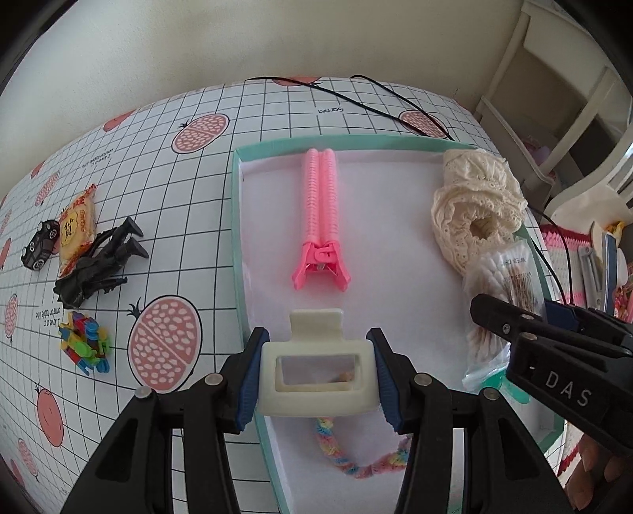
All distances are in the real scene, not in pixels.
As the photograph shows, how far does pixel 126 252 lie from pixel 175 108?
9.22 inches

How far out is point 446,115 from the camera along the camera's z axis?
25.3 cm

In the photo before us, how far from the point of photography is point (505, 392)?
12.7 centimetres

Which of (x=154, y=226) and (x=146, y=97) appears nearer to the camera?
(x=154, y=226)

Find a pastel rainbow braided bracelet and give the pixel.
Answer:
[355, 468]

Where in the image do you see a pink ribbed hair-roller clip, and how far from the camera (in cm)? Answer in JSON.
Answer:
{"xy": [321, 214], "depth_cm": 14.8}

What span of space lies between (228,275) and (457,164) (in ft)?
0.649

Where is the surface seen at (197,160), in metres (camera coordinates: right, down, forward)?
(-0.114, -0.107, 0.196)

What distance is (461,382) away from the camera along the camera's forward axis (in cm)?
13.5

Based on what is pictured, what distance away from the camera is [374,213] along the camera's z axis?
0.176m

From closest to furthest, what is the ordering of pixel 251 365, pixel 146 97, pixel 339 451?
pixel 251 365 → pixel 339 451 → pixel 146 97

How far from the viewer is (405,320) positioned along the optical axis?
14.9 cm

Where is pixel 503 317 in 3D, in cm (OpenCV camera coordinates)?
(9.7, 2.3, 9.7)

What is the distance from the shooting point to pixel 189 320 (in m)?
0.145

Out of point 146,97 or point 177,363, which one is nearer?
point 177,363

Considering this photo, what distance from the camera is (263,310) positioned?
0.483 ft

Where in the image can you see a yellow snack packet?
(77, 229)

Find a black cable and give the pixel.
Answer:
(353, 101)

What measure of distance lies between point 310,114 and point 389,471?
0.326 metres

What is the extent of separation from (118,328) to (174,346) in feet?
0.187

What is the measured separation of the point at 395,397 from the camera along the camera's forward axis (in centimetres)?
7.0

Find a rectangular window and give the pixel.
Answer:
(317, 380)

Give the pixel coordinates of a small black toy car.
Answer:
[40,243]
